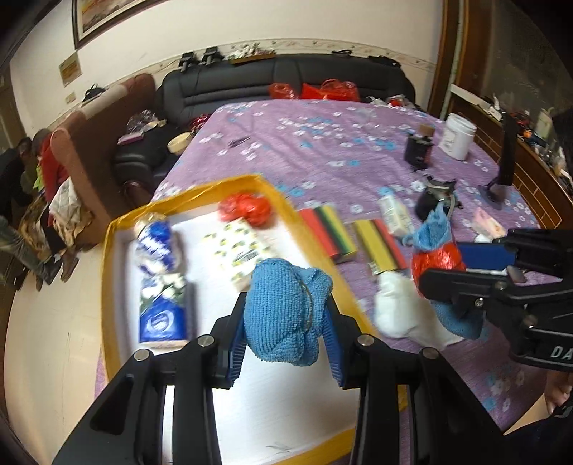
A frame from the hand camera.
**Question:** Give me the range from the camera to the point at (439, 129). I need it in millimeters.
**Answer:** ~515 mm

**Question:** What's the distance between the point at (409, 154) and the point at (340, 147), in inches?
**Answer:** ~5.8 in

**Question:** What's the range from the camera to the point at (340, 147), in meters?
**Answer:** ~0.412 m

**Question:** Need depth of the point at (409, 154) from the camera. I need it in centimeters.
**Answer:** ~36.7 cm

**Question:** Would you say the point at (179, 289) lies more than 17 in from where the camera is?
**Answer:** no

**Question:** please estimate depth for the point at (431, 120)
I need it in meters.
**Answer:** ~0.550 m

